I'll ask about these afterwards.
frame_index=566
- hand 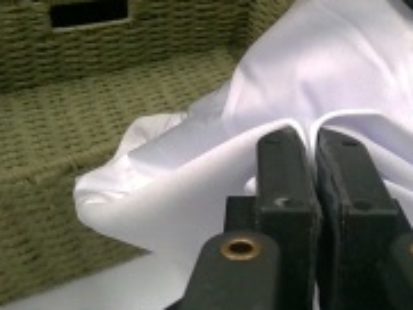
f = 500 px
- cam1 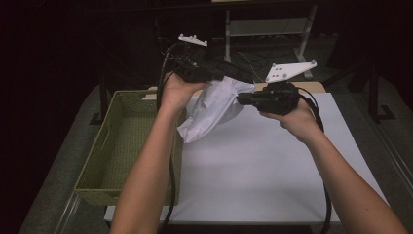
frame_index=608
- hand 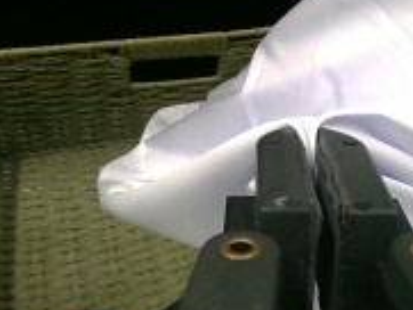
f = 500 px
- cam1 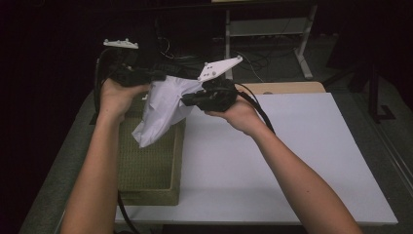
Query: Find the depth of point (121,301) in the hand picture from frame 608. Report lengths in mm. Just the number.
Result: 374
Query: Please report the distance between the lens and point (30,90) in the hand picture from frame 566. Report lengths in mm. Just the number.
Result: 552
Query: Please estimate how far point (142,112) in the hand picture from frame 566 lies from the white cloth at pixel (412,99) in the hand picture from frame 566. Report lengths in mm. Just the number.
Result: 414
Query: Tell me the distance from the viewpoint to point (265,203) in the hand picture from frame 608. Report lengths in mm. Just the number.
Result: 79
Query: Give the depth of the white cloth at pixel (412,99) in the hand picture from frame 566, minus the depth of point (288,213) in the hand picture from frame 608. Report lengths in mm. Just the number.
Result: 52
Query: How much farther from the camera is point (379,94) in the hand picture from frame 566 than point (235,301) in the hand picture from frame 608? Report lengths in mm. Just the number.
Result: 71
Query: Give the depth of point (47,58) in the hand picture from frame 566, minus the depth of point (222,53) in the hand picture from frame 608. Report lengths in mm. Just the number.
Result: 100
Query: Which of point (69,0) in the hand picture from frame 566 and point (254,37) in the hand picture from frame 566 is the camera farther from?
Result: point (254,37) in the hand picture from frame 566
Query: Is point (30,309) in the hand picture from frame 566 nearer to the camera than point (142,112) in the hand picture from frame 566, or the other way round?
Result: point (30,309) in the hand picture from frame 566
